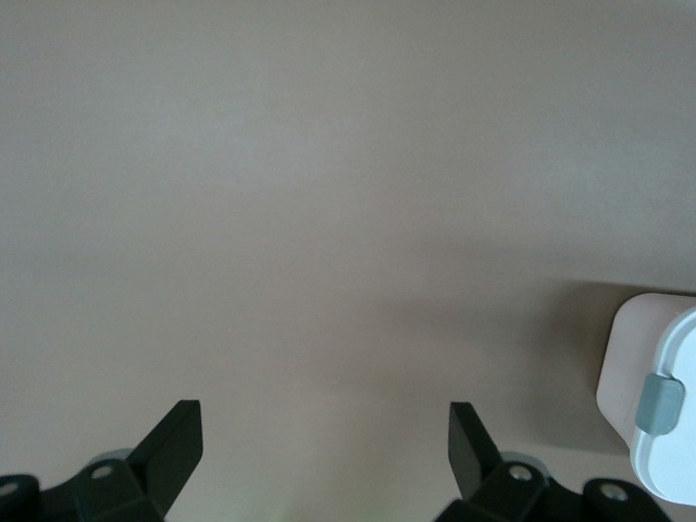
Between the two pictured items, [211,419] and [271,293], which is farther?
[211,419]

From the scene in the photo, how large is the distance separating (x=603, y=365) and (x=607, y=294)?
0.105 m

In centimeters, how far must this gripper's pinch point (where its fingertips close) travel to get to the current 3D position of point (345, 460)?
54.3

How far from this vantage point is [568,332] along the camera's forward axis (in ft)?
1.960

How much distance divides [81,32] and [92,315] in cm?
39.2

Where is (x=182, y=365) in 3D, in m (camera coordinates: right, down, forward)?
(-0.256, 0.151, 0.634)

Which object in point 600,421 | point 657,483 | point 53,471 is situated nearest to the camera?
point 657,483

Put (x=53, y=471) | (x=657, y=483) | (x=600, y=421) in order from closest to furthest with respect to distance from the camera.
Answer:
(x=657, y=483) → (x=600, y=421) → (x=53, y=471)

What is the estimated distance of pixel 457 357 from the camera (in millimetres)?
612

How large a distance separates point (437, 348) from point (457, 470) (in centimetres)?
48.4

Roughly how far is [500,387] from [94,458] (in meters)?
0.648

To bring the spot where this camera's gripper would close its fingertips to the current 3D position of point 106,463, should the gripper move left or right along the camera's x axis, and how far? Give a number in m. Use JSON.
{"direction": "left", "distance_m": 0.053}

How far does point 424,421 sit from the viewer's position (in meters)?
0.633

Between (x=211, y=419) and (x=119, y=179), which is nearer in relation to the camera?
(x=119, y=179)

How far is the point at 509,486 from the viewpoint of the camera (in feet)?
0.325

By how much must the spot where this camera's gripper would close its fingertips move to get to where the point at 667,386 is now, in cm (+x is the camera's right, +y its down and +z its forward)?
(34.3, 6.5, 27.6)

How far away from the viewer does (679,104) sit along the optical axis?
21.13 inches

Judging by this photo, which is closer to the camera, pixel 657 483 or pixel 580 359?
pixel 657 483

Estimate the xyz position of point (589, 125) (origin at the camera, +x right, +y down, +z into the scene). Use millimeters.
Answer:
(312, -183, 546)

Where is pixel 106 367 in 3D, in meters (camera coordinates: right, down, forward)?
(-0.376, 0.155, 0.640)

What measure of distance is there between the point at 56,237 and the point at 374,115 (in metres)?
0.488

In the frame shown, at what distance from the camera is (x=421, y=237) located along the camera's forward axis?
0.583 metres

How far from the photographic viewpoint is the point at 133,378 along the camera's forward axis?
64.2 centimetres

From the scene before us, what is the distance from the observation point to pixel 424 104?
551mm

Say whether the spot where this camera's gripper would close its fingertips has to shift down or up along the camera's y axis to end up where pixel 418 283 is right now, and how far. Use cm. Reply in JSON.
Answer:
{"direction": "up", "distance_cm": 3.7}

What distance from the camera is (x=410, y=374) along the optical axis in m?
0.620

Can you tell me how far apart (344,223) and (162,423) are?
46.7 cm
